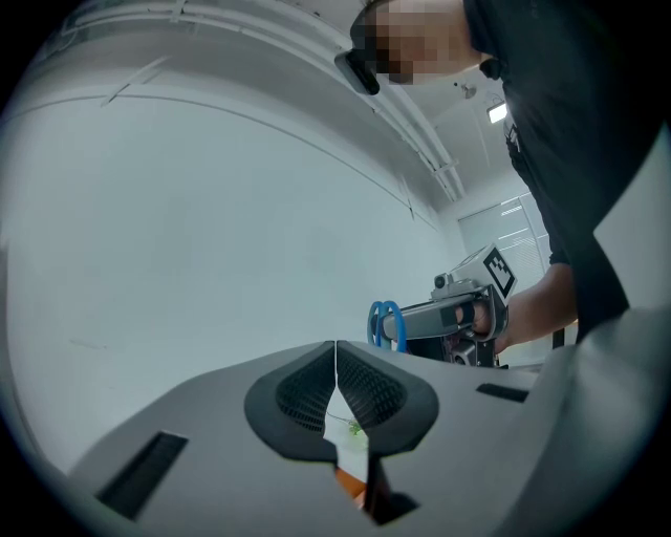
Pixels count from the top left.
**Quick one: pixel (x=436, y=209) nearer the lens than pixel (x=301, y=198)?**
no

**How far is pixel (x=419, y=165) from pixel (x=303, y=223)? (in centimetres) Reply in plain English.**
Looks like 287.1 centimeters.

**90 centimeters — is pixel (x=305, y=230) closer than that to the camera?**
yes

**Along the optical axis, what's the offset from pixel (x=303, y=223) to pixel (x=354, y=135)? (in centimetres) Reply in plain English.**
Depth difference is 64.3 centimeters.

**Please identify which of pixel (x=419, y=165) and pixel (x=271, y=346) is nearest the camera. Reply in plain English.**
pixel (x=271, y=346)

